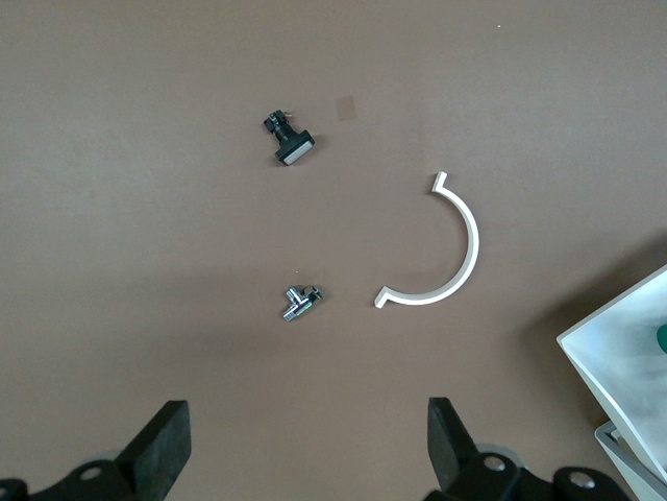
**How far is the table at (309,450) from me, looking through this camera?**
About 0.595 m

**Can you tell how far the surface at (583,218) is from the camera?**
About 0.534 m

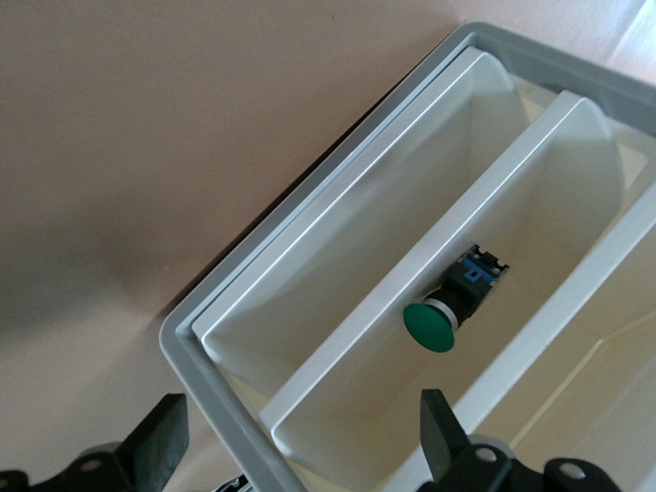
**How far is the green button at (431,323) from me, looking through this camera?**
About 0.245 m

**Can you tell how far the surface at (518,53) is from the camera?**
About 0.229 m

